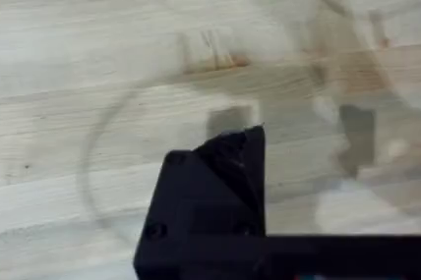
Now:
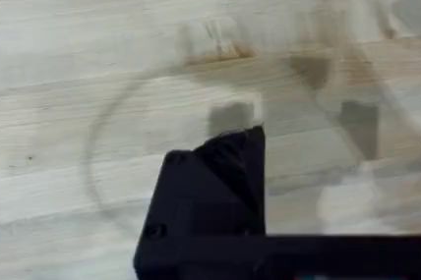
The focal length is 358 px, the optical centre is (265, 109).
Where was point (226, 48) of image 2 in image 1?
[223, 57]
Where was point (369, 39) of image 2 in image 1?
[364, 48]
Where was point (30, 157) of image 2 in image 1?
[26, 166]
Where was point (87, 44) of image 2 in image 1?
[85, 53]
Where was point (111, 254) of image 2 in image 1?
[108, 264]
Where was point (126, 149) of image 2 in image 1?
[123, 158]
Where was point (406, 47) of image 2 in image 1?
[401, 56]
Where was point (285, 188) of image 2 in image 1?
[283, 195]
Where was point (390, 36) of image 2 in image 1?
[385, 45]
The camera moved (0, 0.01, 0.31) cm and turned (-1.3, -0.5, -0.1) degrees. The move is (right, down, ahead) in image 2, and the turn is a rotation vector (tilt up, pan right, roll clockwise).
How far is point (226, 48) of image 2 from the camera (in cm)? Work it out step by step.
Match in image 1: (223, 57)
Lens distortion: small
With the camera's turn undone = (223, 57) rotated by (1.3, 0.5, 0.1) degrees = (226, 49)
Disparity in y = 49 - 48 = 1 px, too small to triangulate
Depth ≈ 39.6 cm
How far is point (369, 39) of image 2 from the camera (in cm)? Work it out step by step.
Match in image 1: (364, 48)
Lens distortion: small
With the camera's turn undone = (364, 48) rotated by (1.3, 0.5, 0.1) degrees = (368, 40)
Disparity in x = 368 - 369 = -1 px, too small to triangulate
Depth ≈ 41.1 cm
